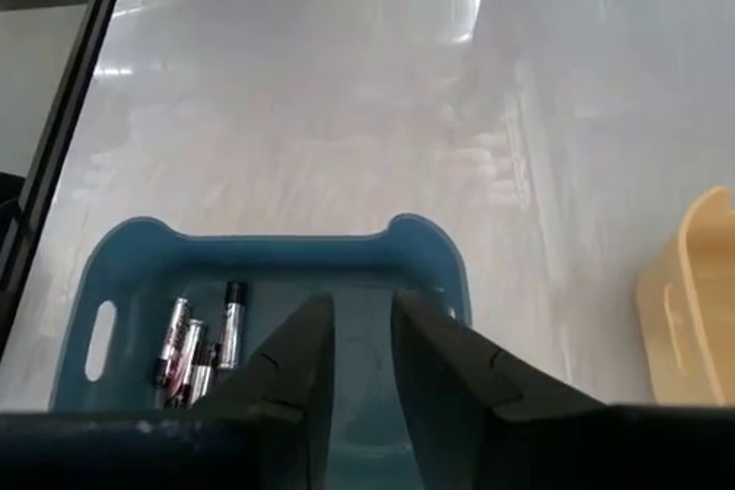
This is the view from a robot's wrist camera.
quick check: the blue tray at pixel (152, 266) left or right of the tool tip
left
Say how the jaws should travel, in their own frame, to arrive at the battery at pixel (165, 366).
Left 8.2 centimetres, down 7.8 centimetres, forward 9.0 centimetres
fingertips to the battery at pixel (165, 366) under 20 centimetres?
Yes
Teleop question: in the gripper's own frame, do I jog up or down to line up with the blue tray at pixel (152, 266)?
Down
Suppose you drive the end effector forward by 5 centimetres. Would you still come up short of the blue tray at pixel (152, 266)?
Yes
